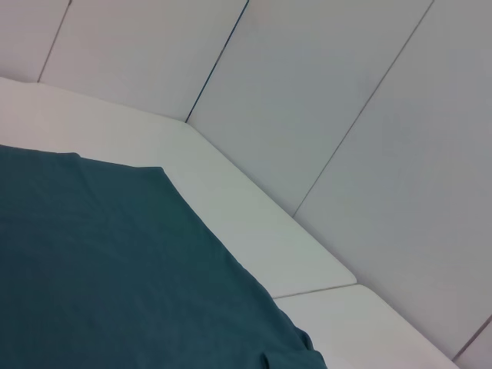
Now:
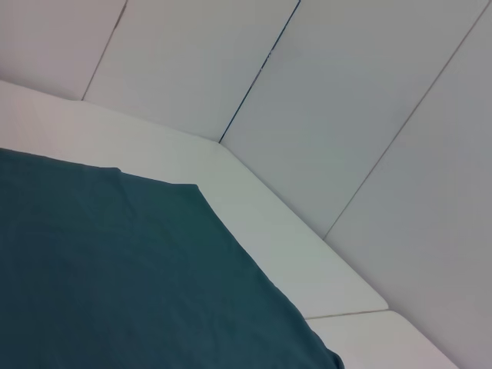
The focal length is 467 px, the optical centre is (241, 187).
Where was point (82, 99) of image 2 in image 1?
[38, 81]
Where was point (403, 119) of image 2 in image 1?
[368, 94]
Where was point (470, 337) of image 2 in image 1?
[435, 307]
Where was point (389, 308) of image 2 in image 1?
[357, 282]
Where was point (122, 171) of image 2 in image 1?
[81, 156]
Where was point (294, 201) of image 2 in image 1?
[263, 179]
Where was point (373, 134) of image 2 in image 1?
[338, 110]
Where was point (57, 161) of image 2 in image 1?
[10, 148]
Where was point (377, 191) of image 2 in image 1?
[343, 167]
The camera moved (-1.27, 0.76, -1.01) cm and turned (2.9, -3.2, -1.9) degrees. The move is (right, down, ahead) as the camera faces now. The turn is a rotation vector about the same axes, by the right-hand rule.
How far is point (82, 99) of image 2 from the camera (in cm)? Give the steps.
In image 1: (38, 81)
Lens distortion: small
Corrected for the turn = (38, 81) rotated by (-2.9, 3.2, 1.9) degrees = (73, 102)
Disparity in x = 73 - 82 = -9 px, too small to triangulate
Estimated depth: about 90.4 cm
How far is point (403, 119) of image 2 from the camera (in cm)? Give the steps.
In image 1: (368, 94)
Lens distortion: small
Corrected for the turn = (368, 94) rotated by (-2.9, 3.2, 1.9) degrees = (398, 122)
Disparity in x = 398 - 403 = -5 px, too small to triangulate
Estimated depth: about 87.3 cm
